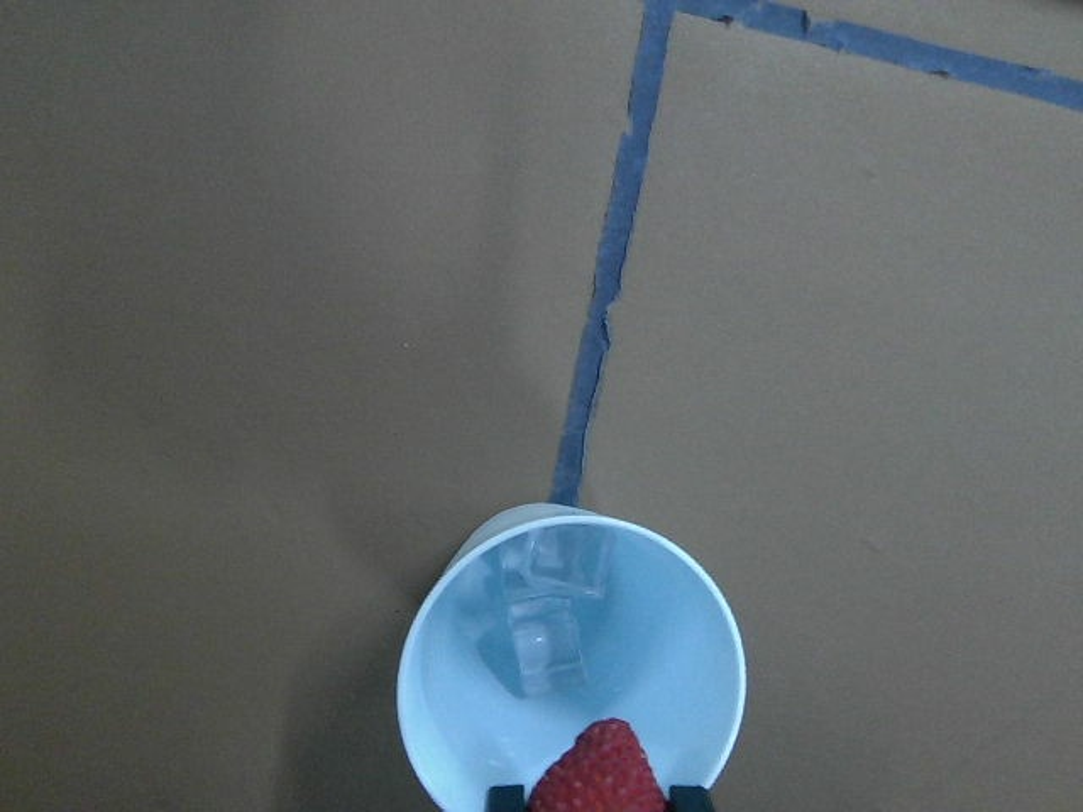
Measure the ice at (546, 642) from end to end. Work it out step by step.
Physical size ≈ 2.9 cm
Endpoints: (537, 597), (556, 690)
Size in pixels = sqrt((556 - 537)^2 + (690 - 597)^2) = 95 px
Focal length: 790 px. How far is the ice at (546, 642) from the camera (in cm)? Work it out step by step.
Depth = focal length * physical size / size in pixels = 790 * 2.9 / 95 = 24.1 cm
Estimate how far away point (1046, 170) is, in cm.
26.7
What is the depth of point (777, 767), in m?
0.27
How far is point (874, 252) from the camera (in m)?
0.26
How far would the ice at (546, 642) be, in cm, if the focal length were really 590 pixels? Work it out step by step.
Depth = focal length * physical size / size in pixels = 590 * 2.9 / 95 = 18.0 cm
